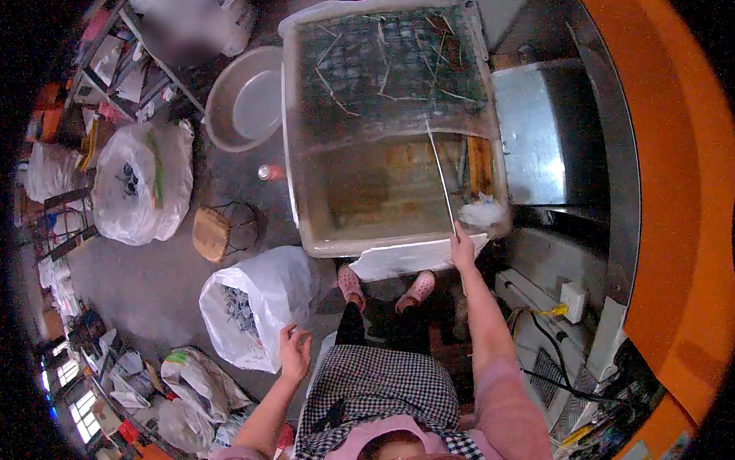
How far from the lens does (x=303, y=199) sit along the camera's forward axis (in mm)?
920

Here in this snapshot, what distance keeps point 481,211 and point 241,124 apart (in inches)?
48.43

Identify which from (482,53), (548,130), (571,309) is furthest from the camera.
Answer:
(482,53)

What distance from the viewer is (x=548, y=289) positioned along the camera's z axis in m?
0.58

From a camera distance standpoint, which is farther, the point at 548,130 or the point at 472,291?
the point at 548,130

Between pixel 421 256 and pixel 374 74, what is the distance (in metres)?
0.77

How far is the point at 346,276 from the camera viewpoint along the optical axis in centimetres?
112.2

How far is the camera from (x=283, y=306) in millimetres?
704

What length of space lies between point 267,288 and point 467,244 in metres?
0.62

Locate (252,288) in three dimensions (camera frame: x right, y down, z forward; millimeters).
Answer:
(-337, 167, 636)

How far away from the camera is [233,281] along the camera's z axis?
2.465 feet

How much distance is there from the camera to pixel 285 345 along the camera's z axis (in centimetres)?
45.2

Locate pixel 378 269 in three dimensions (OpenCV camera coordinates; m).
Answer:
(0.045, 0.170, 1.040)

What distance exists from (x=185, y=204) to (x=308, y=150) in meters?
0.90

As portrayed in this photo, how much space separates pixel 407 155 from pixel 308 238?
49.7 centimetres

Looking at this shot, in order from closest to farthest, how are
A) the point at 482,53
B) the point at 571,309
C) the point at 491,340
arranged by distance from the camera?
1. the point at 491,340
2. the point at 571,309
3. the point at 482,53

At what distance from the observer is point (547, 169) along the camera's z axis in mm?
660

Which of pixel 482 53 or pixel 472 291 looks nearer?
pixel 472 291

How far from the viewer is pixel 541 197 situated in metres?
0.68

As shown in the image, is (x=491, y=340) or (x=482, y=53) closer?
(x=491, y=340)

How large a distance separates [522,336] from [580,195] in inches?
20.27

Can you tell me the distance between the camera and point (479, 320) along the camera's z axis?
1.369ft

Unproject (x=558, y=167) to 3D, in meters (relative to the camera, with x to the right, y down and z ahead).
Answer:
(0.659, -0.223, 0.625)
